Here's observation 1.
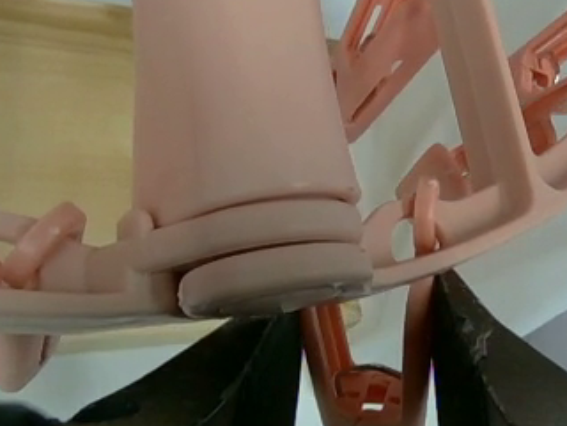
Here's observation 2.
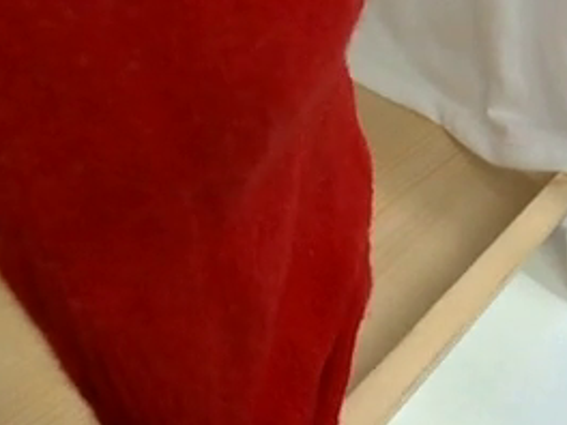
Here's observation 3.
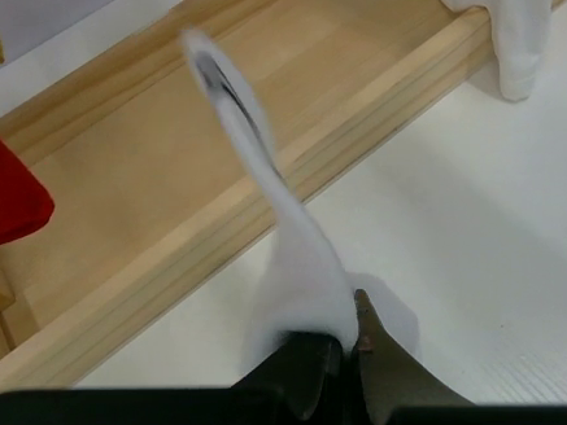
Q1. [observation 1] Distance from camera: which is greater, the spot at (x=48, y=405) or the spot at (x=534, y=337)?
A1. spot at (x=534, y=337)

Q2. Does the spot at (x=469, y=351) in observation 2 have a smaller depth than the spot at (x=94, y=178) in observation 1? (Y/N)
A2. Y

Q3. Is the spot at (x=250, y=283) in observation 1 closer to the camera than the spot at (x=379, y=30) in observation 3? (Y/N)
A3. Y

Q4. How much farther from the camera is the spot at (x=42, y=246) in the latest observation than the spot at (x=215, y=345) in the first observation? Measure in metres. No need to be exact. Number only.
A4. 0.34

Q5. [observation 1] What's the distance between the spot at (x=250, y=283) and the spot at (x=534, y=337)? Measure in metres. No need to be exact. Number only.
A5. 0.60

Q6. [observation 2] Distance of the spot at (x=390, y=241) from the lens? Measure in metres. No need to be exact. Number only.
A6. 0.48

